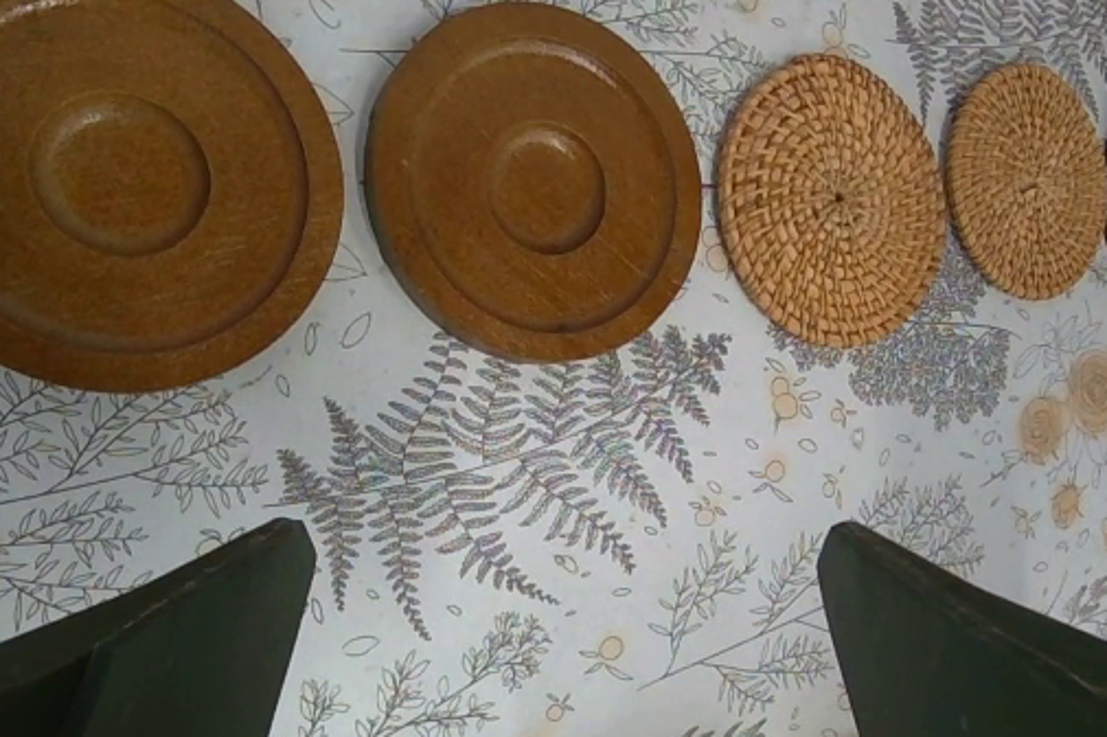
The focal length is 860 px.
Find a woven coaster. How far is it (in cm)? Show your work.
Pixel: (834, 224)
Edge pixels: (832, 58), (832, 345)
Size in pixels = 345 - 58 = 287 px
Physical size ≈ 10.6 cm
Distance from the camera = focal length · physical size / size in pixels = 860 · 10.6 / 287 = 31.8 cm
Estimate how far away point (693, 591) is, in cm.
29.7
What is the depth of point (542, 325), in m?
0.26
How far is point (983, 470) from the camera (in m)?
0.36
